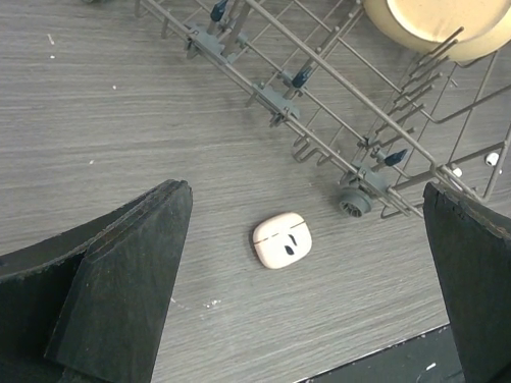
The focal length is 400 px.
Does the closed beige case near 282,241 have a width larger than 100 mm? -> nope
